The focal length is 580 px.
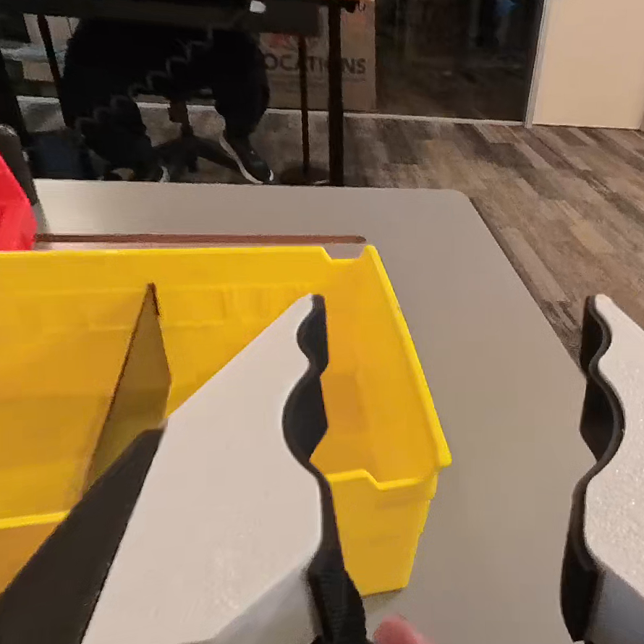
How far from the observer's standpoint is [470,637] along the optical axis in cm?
26.9

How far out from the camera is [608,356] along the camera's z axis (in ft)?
0.324

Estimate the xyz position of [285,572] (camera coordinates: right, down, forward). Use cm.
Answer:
(-0.3, 3.0, 7.1)

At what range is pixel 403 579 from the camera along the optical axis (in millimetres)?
285

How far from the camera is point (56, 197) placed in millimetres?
754

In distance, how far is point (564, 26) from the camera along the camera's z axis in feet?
12.112

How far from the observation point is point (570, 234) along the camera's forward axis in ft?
7.917

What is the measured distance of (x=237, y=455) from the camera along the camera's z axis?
0.299 ft

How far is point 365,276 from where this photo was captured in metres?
0.400

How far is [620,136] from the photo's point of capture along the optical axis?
12.698ft

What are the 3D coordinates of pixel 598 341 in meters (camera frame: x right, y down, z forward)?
(0.055, 0.004, 0.106)
